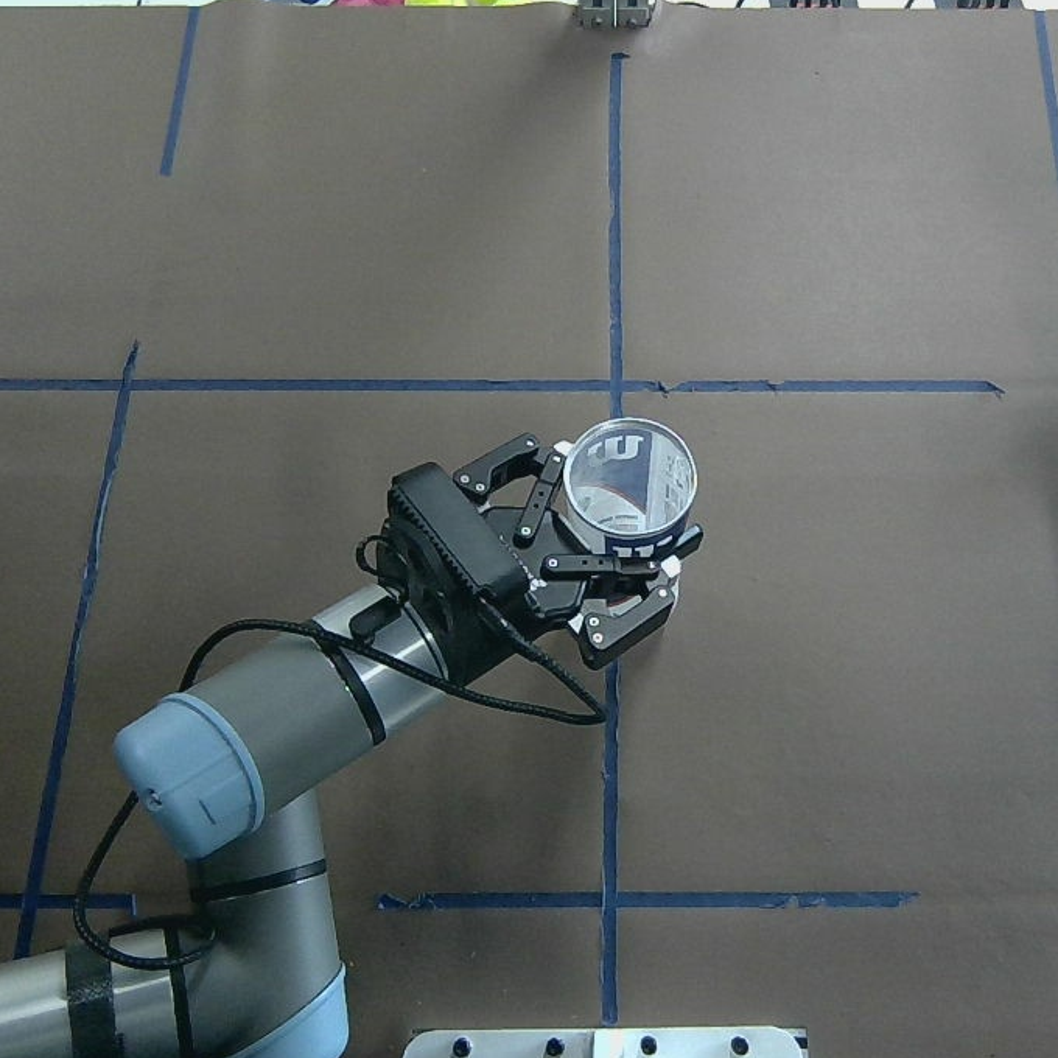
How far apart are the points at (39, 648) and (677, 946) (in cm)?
51.9
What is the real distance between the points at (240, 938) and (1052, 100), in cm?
95.5
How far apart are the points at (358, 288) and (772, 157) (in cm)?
38.5
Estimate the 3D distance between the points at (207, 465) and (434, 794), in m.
0.322
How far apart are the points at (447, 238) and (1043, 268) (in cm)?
51.7
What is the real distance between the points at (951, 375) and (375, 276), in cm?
49.4
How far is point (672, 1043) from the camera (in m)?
0.710
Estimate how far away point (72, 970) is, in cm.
56.0
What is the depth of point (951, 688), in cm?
81.4
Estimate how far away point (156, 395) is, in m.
0.890
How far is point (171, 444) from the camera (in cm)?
87.4
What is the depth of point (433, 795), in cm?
78.2
